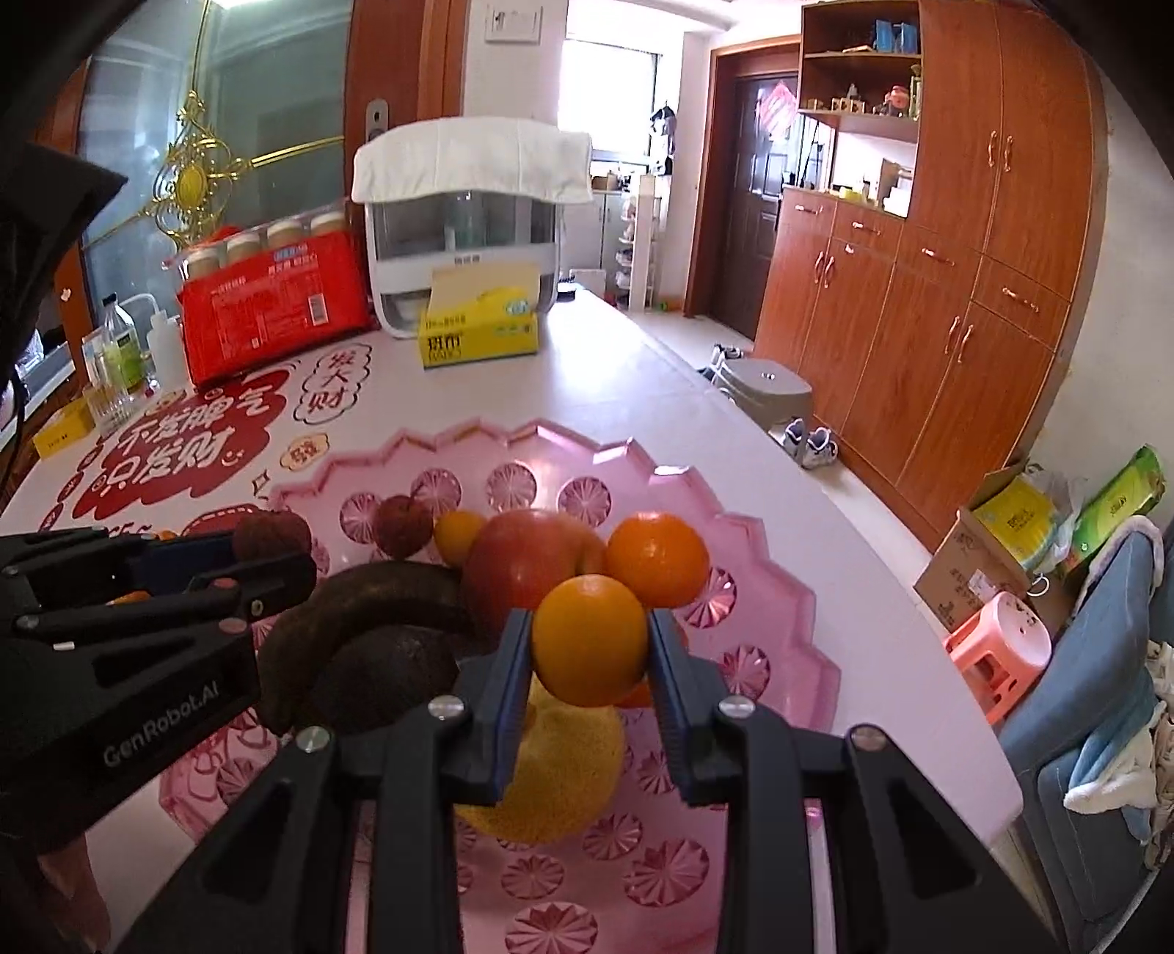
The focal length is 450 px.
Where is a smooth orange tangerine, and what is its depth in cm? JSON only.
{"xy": [589, 639], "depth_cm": 9.9}
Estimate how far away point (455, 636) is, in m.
0.187
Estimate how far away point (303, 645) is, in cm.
15.4
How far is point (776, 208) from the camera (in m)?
2.151
